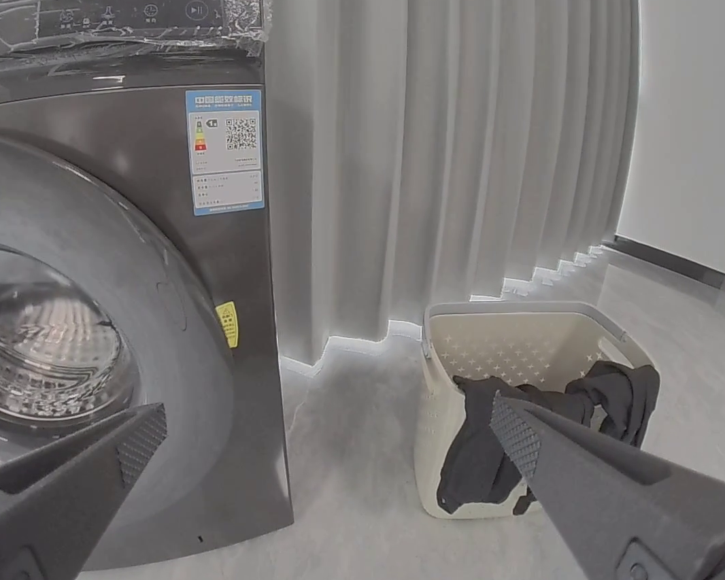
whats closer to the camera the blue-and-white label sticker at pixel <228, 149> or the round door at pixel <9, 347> blue-and-white label sticker
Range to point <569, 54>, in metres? 1.135
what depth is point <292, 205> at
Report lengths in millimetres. 797
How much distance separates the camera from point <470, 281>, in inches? 50.1
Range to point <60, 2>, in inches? 5.9
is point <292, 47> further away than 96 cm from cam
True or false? False
